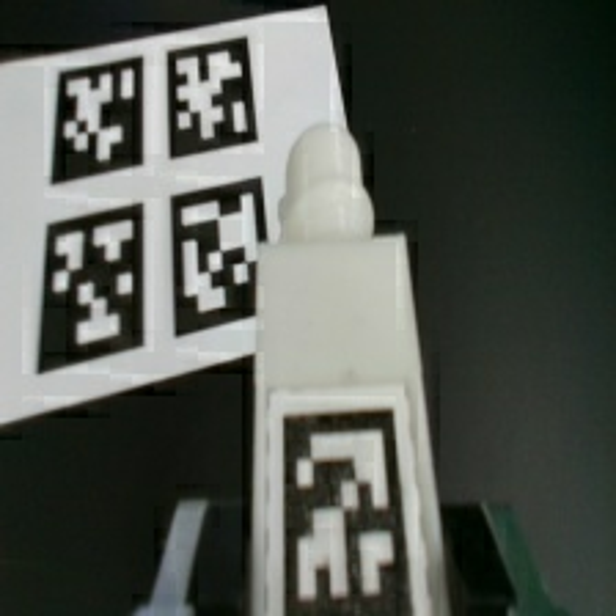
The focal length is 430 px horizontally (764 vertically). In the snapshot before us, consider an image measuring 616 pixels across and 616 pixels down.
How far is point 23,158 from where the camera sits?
9.12 inches

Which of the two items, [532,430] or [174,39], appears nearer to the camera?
[532,430]

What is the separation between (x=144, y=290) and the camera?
0.685 feet

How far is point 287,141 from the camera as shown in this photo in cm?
24.0

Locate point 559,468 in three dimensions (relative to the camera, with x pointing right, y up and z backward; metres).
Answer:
(0.107, -0.040, -0.188)

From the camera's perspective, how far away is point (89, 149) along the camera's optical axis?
9.22 inches

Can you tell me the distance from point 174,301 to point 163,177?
0.045 m

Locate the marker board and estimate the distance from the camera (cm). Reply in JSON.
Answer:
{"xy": [152, 193], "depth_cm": 22.6}

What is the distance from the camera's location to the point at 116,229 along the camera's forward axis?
219 millimetres

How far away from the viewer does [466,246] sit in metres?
0.222

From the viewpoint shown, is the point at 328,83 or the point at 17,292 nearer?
the point at 17,292

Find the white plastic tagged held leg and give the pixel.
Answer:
[336,413]

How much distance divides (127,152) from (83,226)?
1.28 inches

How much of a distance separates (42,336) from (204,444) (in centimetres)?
8.3

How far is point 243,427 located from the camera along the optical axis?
0.621 ft

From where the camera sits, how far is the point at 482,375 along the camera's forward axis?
20.1cm

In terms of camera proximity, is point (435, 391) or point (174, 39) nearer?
point (435, 391)

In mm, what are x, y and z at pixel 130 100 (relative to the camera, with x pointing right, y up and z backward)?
(-103, 64, -246)

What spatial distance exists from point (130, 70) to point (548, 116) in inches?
9.54
